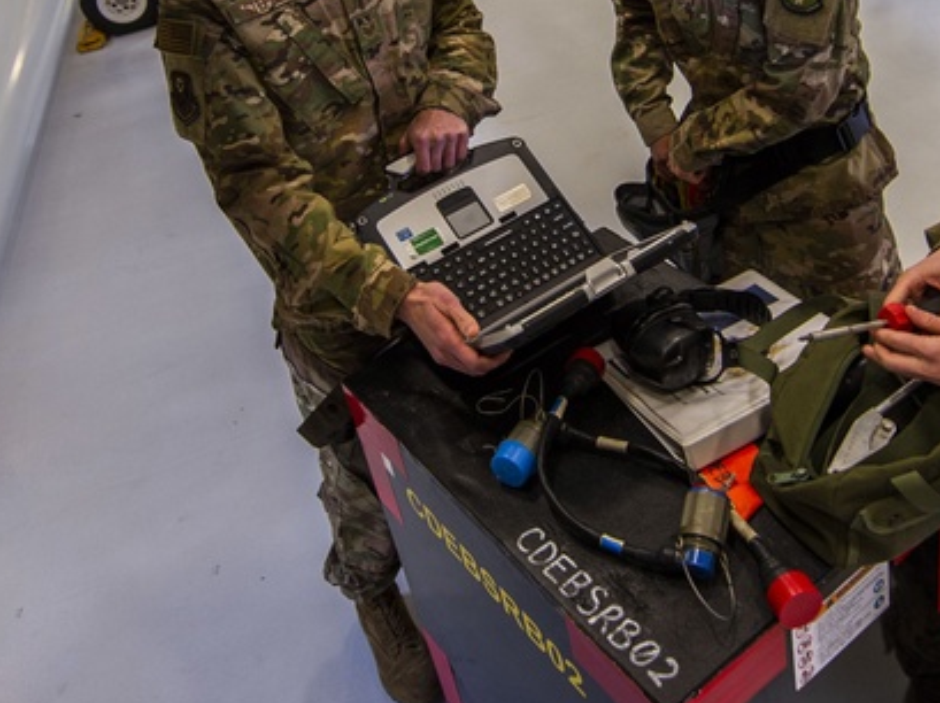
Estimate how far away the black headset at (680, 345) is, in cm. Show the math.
Edge pixels: (609, 321), (770, 313)
Real span ≈ 19.6 cm
Span in pixels = √((770 - 609)² + (321 - 313)²) = 161 px
Focal length ≈ 1100 px
Depth = focal length × real span / span in pixels = 1100 × 19.6 / 161 = 133.9 cm
